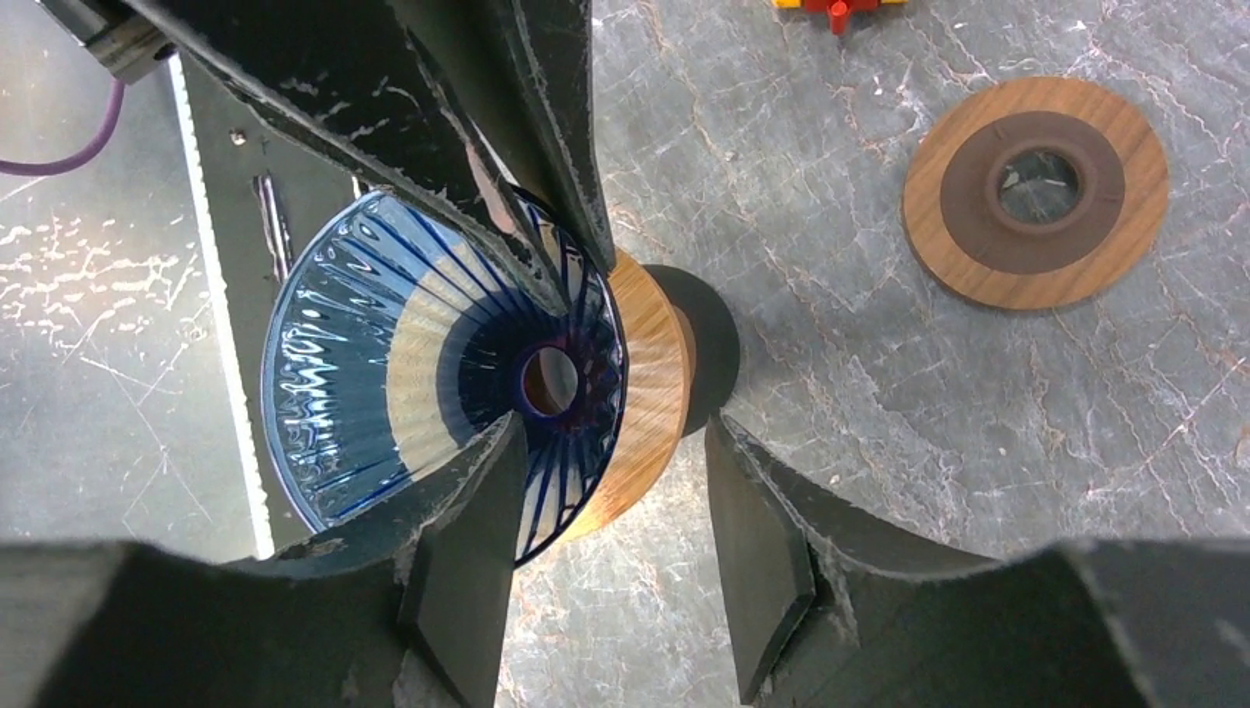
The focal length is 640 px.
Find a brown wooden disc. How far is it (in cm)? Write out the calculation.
Position in the image: (1013, 264)
Opposite edges: (1036, 78), (1036, 309)
Apparent span = 309 − 78 = 231 px
True span ≈ 9.8 cm
Depth = focal length × true span / apparent span = 640 × 9.8 / 231 = 27.2 cm
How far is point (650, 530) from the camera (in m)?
0.337
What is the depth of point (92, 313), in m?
0.452
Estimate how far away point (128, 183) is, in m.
0.440
